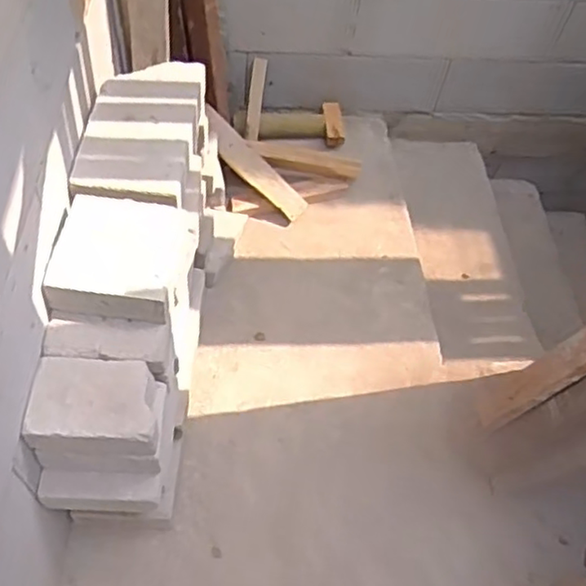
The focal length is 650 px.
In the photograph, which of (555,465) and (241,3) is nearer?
(555,465)

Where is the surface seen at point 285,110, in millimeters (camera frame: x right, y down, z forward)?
(-24, -553, 1974)

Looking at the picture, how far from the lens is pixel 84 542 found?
127.1 cm

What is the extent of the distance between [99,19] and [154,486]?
3.014 feet

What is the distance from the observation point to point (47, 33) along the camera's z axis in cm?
100.5

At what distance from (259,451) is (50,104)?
0.838 m

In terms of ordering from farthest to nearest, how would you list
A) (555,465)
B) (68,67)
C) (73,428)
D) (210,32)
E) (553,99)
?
1. (553,99)
2. (210,32)
3. (555,465)
4. (68,67)
5. (73,428)

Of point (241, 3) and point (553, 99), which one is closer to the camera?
point (241, 3)

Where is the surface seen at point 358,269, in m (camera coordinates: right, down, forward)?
(0.174, -0.061, 1.721)

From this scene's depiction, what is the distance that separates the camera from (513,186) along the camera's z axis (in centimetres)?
234.2

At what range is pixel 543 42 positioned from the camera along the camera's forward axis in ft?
6.291

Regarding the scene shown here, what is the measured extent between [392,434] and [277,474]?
0.941 ft

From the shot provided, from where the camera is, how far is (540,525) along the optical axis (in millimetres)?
1402

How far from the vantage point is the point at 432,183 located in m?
2.120

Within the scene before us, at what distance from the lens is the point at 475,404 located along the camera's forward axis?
150.1 cm

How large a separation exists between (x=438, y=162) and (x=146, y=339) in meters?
1.412

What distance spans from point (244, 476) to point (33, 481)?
0.498 m

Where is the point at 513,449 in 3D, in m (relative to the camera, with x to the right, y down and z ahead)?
(0.460, 0.326, 1.360)

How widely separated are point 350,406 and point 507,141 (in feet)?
3.913

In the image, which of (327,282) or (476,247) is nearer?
(327,282)

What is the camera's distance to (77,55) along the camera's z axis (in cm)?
118.3

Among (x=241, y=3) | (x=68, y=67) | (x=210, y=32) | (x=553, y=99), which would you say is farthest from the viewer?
(x=553, y=99)

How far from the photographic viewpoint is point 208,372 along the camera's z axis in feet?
4.998
